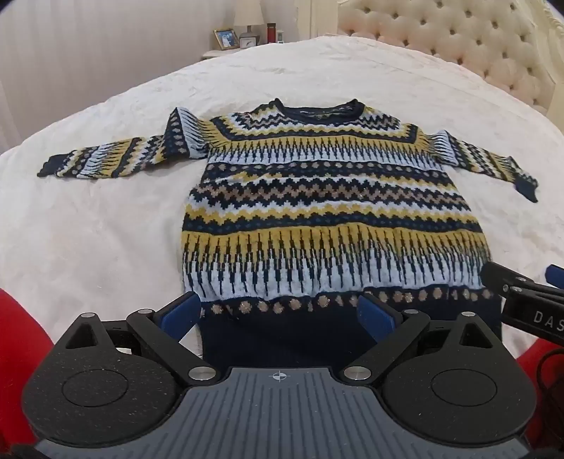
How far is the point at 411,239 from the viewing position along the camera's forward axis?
268mm

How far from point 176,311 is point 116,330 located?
3.2 cm

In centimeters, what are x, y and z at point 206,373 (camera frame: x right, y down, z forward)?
(-1.9, 3.6, 6.2)

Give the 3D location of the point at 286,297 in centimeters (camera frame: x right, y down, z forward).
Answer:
(0.8, 5.3, 23.3)

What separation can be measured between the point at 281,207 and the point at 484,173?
0.380 meters

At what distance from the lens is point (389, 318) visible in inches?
3.86

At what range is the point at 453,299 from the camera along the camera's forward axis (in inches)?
8.68

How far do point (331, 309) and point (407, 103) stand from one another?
1.747 ft

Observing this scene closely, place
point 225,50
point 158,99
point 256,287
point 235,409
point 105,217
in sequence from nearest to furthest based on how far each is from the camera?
1. point 235,409
2. point 256,287
3. point 105,217
4. point 158,99
5. point 225,50

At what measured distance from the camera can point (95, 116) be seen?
0.515 metres

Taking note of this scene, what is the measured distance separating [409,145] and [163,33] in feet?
4.231

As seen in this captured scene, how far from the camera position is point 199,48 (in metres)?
1.138

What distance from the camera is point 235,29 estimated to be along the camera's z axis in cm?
118.9

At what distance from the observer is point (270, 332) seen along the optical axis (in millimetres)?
214

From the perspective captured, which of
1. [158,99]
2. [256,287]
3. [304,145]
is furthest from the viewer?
[158,99]

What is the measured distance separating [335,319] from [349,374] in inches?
6.51

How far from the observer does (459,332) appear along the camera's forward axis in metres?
0.070

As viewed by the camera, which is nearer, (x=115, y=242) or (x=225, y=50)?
(x=115, y=242)

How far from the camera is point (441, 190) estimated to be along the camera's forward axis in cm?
32.8

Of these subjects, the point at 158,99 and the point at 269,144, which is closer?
the point at 269,144

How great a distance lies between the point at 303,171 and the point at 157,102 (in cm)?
45.8

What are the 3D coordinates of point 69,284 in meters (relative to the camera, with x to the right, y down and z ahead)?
(-0.243, 0.054, 0.236)

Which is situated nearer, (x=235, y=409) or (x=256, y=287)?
(x=235, y=409)
